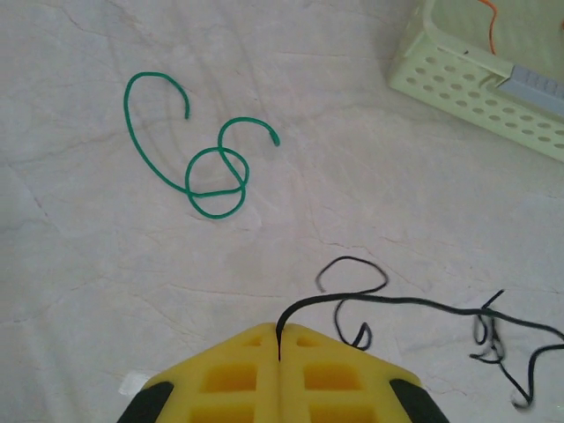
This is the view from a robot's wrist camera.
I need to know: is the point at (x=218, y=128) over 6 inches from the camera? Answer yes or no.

yes

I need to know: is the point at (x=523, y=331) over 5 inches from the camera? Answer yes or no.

yes

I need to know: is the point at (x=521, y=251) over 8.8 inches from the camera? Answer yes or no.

yes

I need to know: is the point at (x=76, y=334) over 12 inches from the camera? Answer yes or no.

no

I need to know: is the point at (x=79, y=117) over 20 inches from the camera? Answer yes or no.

no

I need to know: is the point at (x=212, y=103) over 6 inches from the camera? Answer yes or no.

yes

